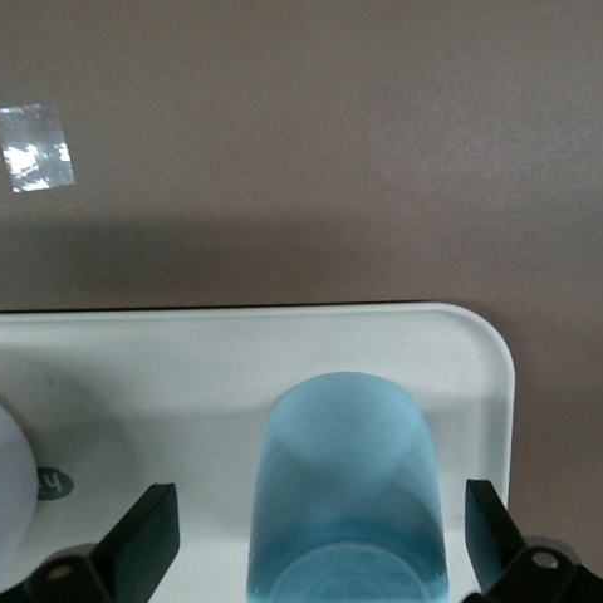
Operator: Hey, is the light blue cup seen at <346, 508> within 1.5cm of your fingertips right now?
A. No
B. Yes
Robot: A.
